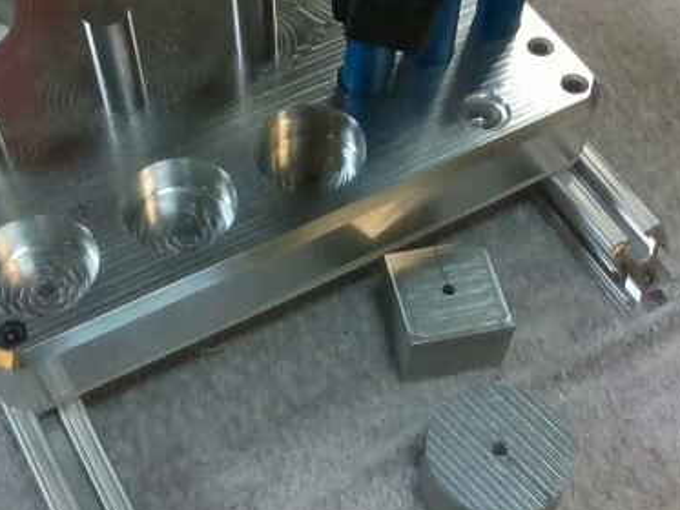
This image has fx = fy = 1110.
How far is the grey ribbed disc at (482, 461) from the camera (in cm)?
35.5
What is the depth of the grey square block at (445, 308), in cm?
40.5
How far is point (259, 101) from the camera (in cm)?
40.8
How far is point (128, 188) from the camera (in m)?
0.386
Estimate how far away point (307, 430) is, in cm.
40.1
